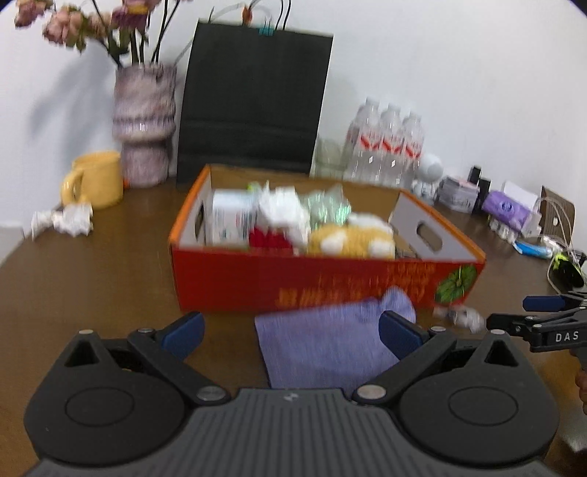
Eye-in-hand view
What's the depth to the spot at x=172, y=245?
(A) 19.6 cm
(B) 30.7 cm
A
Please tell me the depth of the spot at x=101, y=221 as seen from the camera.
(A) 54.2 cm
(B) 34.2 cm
B
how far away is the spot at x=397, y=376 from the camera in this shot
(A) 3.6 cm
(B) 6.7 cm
B
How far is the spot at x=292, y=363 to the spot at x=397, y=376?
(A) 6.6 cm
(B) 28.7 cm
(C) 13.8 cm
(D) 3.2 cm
C
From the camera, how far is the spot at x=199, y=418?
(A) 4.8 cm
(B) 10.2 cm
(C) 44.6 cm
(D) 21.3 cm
A
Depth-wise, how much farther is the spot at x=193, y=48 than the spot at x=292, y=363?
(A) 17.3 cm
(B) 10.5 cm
A
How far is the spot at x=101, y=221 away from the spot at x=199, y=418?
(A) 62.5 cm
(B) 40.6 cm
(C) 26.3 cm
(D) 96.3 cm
B
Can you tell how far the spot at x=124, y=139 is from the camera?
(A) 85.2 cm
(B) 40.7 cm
B
